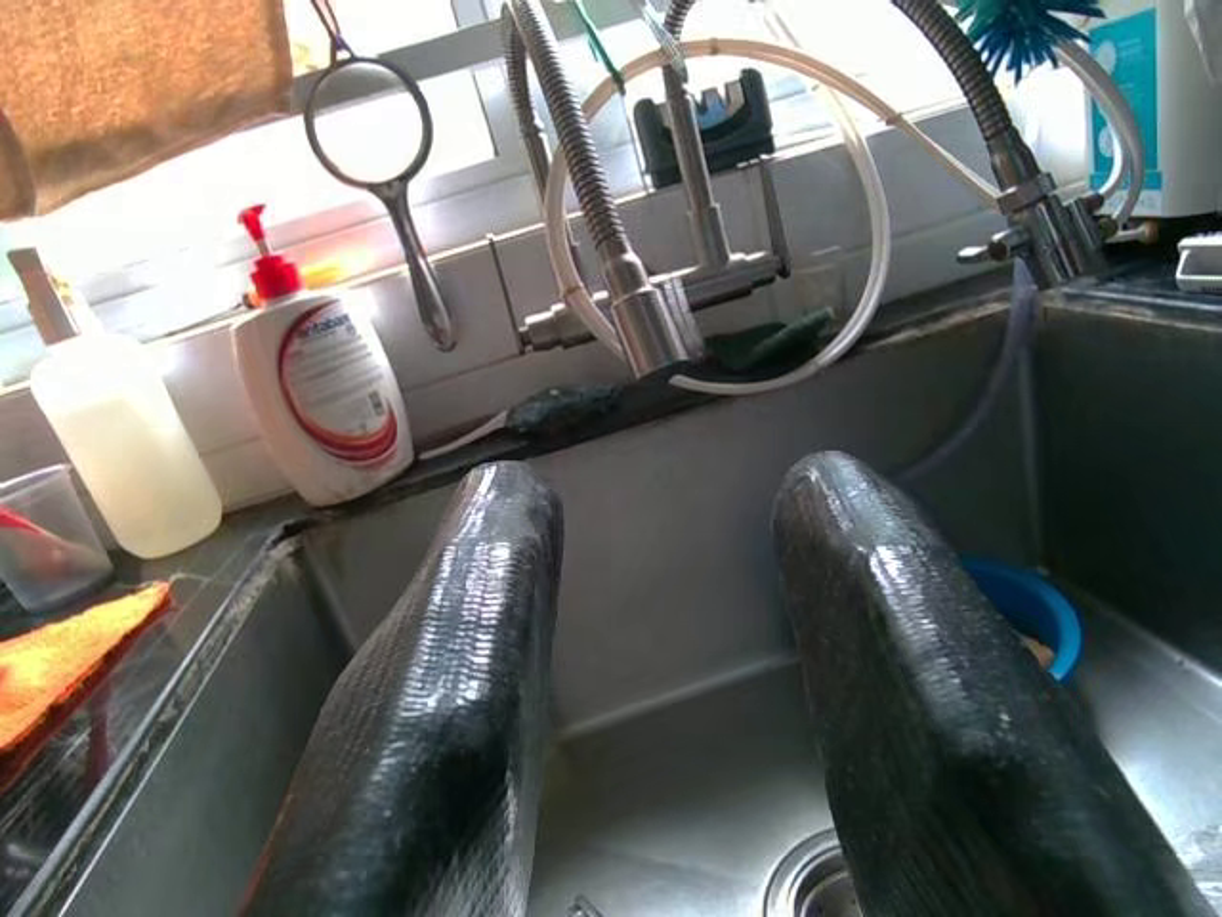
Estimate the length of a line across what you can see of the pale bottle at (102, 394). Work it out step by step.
Real span ≈ 19.4 cm
Edges: (31, 251), (179, 548)
Apparent span = sqrt((179 - 31)^2 + (548 - 251)^2) = 332 px
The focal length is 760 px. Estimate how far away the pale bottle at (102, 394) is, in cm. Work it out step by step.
Depth = focal length * real span / apparent span = 760 * 19.4 / 332 = 44.4 cm
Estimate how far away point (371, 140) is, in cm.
49.1
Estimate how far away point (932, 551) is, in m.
0.07
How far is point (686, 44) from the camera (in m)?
0.44
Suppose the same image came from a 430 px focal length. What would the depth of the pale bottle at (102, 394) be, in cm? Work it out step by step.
Depth = focal length * real span / apparent span = 430 * 19.4 / 332 = 25.1 cm
